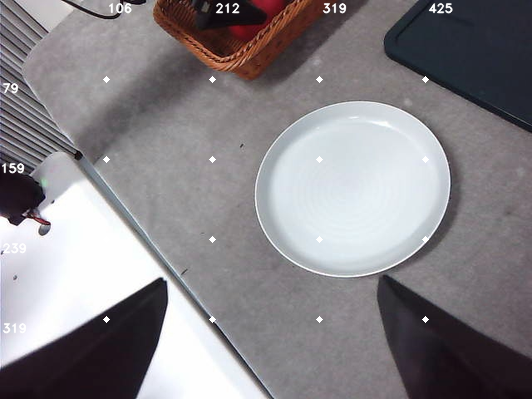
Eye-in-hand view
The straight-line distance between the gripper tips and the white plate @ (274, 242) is 24.1 centimetres.
